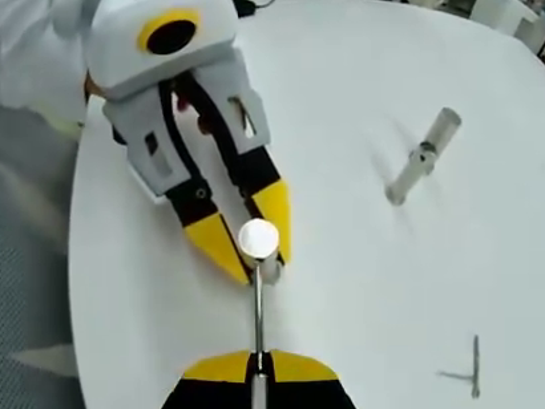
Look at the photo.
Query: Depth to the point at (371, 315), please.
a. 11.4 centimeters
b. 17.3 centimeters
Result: b.
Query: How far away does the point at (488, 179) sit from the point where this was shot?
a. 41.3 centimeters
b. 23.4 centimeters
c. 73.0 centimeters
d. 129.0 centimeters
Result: b.
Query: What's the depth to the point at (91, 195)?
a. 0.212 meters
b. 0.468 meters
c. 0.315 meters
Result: a.
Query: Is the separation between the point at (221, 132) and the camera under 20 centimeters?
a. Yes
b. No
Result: a.
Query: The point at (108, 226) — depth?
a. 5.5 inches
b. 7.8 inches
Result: b.
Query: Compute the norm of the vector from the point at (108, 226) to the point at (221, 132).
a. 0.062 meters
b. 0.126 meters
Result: b.
